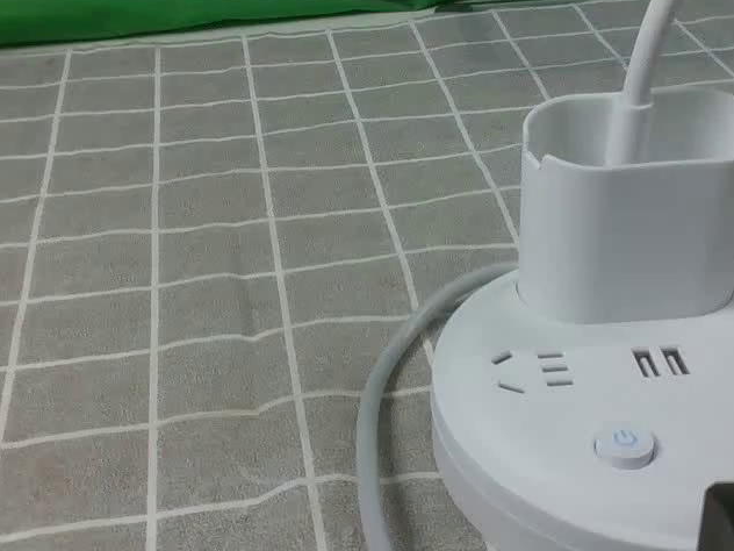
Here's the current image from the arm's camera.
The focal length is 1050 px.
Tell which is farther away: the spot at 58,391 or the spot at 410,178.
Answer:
The spot at 410,178
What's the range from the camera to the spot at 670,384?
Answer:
294 mm
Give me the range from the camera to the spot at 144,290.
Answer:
392 mm
